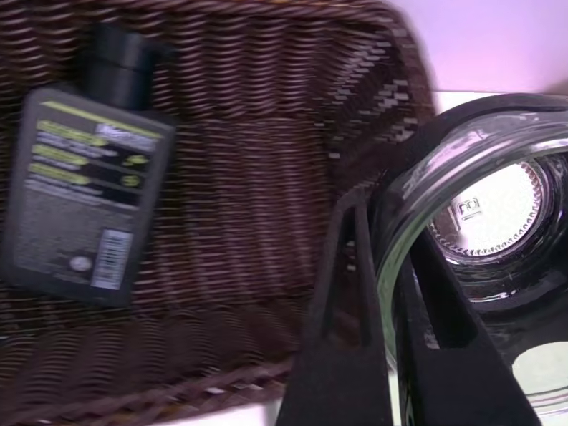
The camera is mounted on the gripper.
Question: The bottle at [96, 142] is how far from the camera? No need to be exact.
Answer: 9 in

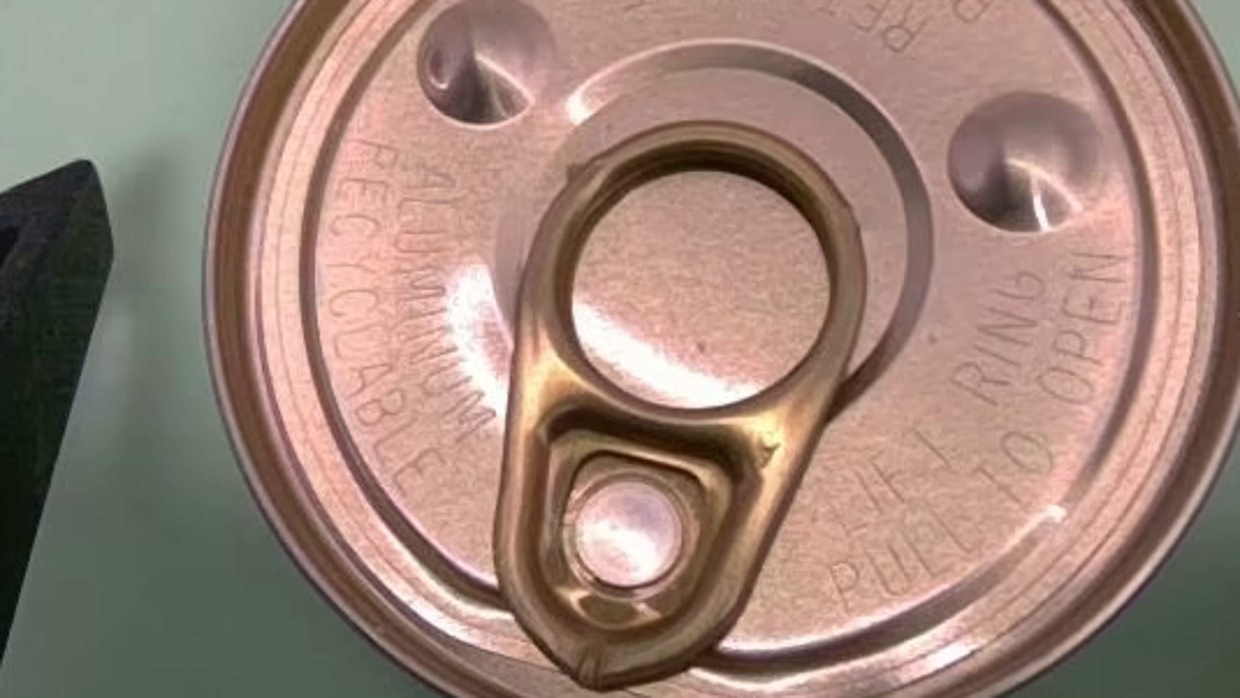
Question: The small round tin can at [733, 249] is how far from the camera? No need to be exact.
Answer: 4 in

